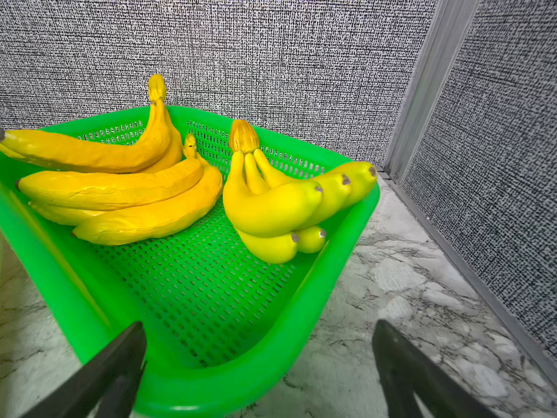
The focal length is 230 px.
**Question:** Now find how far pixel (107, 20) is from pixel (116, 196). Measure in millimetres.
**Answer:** 319 millimetres.

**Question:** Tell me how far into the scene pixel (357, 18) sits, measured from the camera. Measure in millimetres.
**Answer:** 367 millimetres.

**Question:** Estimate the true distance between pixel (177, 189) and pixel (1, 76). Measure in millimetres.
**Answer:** 458 millimetres.

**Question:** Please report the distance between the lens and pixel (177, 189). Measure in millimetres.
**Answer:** 263 millimetres.

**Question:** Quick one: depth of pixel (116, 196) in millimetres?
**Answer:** 228 millimetres.

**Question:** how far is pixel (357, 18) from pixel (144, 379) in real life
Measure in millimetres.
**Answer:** 472 millimetres.

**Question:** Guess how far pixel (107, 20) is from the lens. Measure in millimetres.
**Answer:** 350 millimetres.

